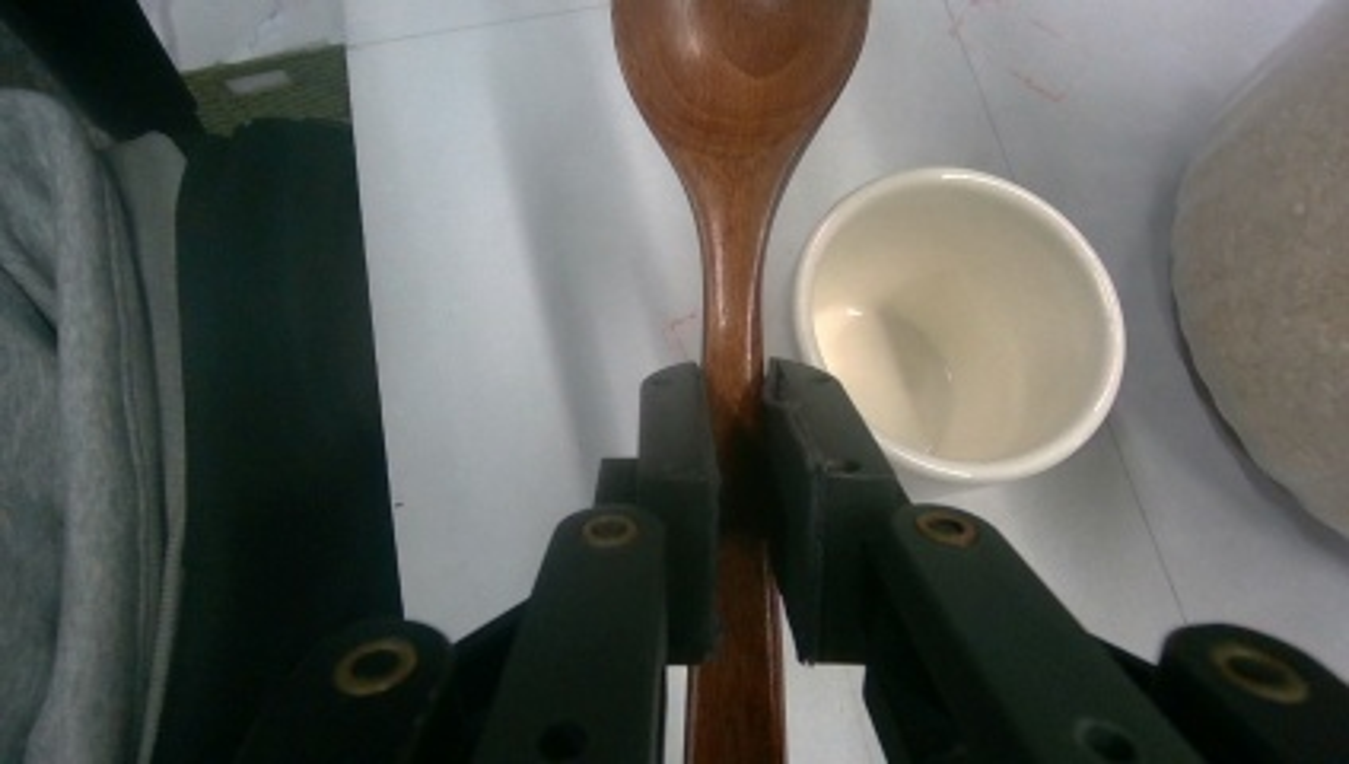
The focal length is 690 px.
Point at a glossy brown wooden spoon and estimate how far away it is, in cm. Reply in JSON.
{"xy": [736, 65], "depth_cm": 9.0}
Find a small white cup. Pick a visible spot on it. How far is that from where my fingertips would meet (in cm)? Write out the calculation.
Where the fingertips would meet: at (728, 421), depth ≈ 11.2 cm
Small white cup: at (962, 323), depth ≈ 17.2 cm
Ahead = object depth - fingertip depth = 17.2 - 11.2 = 6.0 cm
Right of the fingertips ≈ 6.3 cm
Down from the fingertips ≈ -2.1 cm
Total distance = √(ahead² + right² + down²) = √(6.0² + 6.3² + (-2.1)²) = 8.9 cm
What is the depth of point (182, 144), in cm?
30.8
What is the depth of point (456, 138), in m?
0.215
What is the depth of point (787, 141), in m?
0.092
